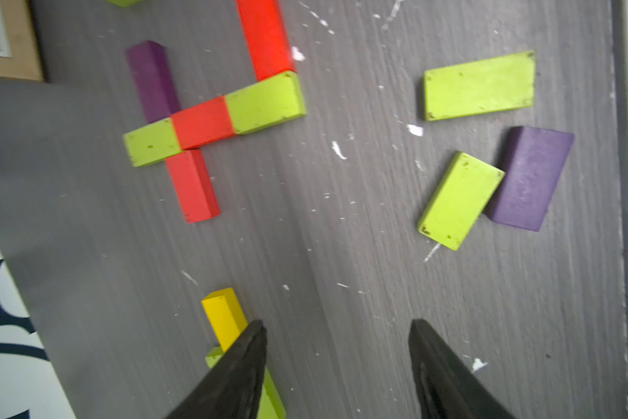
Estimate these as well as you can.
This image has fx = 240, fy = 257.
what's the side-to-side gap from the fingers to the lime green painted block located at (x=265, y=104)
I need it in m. 0.053 meters left
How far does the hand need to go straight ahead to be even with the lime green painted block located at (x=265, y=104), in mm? 136 millimeters
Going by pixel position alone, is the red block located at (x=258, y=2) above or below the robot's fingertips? above
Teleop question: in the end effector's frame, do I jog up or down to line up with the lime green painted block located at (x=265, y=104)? up
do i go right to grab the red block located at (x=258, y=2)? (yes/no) no
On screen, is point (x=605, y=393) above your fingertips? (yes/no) no
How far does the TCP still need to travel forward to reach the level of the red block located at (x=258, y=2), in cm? 15.3 centimeters
